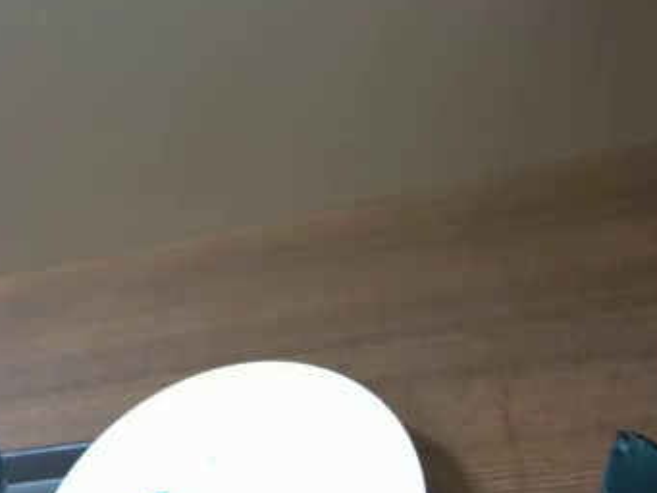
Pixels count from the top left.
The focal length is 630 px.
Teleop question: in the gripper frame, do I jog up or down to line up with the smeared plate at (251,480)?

Down.

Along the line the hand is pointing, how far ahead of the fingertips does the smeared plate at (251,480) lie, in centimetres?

Approximately 17 centimetres.

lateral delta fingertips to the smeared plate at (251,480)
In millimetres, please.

Left: 28 millimetres.

